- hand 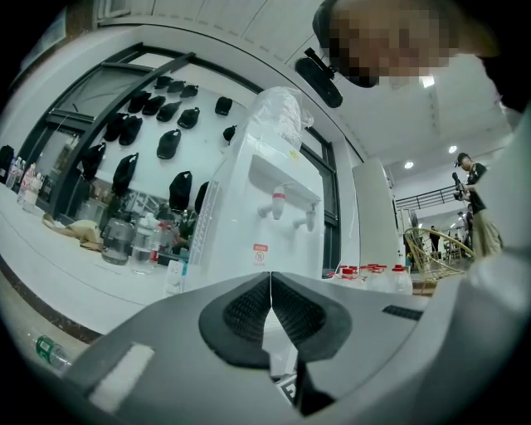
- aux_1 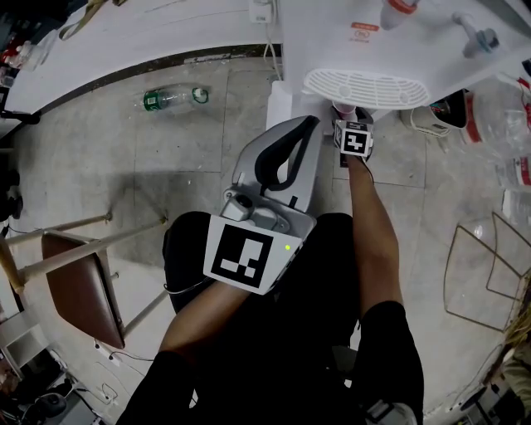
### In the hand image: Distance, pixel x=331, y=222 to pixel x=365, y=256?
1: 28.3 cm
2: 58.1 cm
2

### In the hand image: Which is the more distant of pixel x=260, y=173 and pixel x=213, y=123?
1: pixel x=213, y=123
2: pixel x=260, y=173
1

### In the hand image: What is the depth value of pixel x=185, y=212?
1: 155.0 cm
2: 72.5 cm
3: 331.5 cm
2

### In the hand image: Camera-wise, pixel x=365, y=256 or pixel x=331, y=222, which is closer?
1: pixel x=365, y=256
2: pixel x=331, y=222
1

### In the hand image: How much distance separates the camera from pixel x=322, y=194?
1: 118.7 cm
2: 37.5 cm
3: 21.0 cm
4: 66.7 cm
2

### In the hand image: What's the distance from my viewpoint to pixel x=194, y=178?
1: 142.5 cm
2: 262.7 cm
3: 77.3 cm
3

